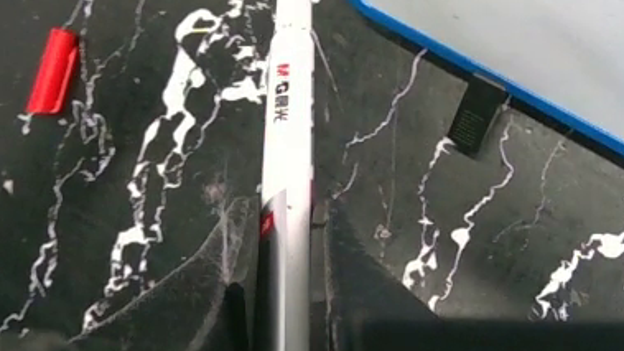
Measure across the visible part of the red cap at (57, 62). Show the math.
Real span ~ 3.9 cm
Endpoints: (43, 113), (67, 32)
Apparent span = sqrt((67 - 43)**2 + (113 - 32)**2) = 84 px
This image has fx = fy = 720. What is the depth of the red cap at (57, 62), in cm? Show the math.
Depth = focal length * real span / apparent span = 720 * 3.9 / 84 = 33.4 cm
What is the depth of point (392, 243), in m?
0.292
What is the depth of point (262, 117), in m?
0.312
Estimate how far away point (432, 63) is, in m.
0.292
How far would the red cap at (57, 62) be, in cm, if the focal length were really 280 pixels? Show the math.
Depth = focal length * real span / apparent span = 280 * 3.9 / 84 = 13.0 cm
